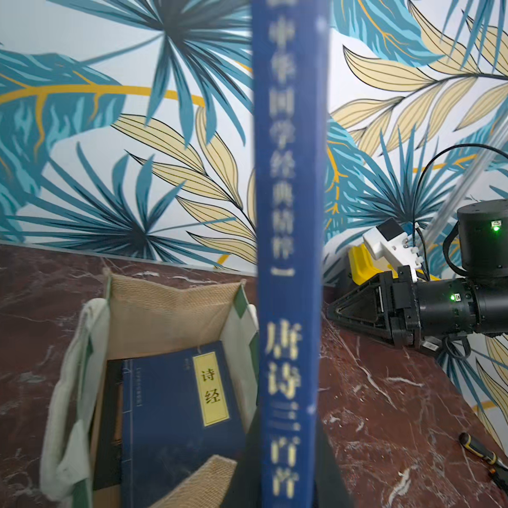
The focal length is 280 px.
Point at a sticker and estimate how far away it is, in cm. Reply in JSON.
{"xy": [205, 362], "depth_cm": 40.4}
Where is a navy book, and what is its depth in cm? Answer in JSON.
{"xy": [183, 426], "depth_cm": 33.9}
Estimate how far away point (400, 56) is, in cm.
66.5
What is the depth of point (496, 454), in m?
0.68
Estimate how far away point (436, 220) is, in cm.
99.6
